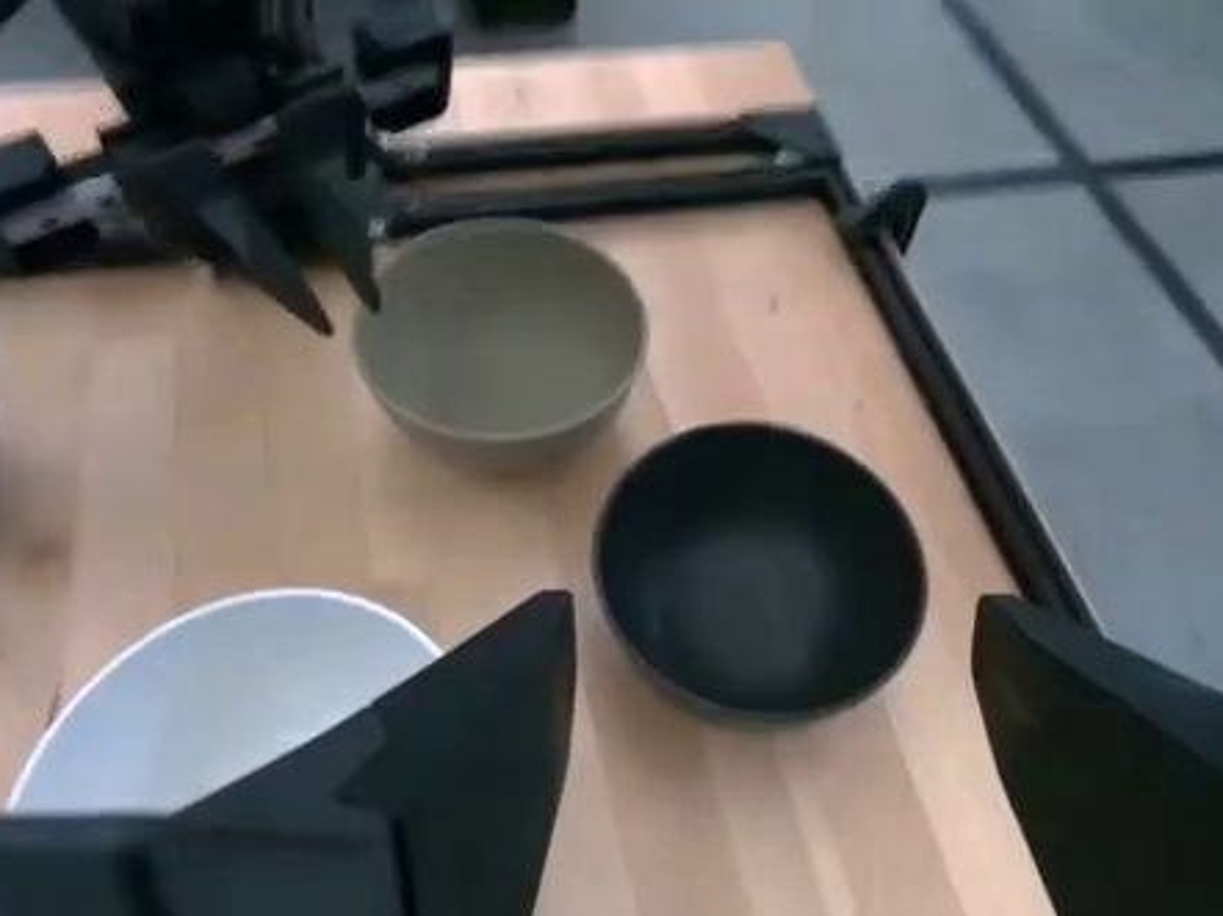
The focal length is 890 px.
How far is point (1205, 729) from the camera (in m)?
0.069
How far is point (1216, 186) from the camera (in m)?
2.143
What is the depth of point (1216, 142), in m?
2.245
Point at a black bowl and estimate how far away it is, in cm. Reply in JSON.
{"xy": [762, 565], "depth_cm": 46.5}
